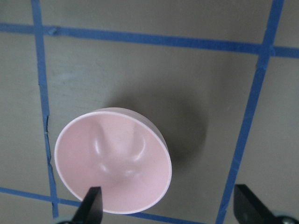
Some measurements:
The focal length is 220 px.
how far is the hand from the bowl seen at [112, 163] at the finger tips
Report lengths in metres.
0.128m
